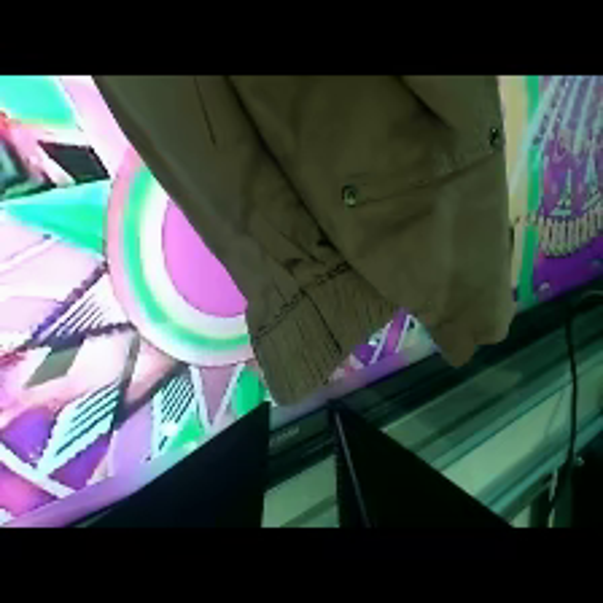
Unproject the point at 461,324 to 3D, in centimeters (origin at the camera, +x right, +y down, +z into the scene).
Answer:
(9.6, 0.6, 34.5)

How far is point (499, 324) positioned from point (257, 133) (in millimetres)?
171

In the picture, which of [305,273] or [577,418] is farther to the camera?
[577,418]

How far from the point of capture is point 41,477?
0.28 meters

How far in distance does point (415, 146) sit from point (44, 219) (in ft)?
0.58

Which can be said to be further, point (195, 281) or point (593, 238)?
point (593, 238)

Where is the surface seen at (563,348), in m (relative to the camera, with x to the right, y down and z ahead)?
(0.252, 0.032, 0.577)

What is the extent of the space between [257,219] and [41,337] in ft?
0.35

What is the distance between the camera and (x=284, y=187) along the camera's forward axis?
11.69 inches

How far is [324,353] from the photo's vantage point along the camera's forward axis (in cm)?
31.8

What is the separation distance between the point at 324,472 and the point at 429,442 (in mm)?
98

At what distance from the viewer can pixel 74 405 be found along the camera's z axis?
11.18 inches

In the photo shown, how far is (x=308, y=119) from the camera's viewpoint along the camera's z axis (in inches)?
11.16

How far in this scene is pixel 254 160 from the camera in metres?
0.29

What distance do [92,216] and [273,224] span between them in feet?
0.26

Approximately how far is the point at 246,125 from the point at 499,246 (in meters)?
0.16

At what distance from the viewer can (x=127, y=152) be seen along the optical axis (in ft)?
0.91

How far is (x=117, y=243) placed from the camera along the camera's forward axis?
283mm

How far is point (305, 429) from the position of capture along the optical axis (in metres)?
0.38

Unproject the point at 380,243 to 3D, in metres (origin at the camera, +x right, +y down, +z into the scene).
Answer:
(0.047, -0.033, 0.308)

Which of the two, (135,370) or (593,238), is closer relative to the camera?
(135,370)
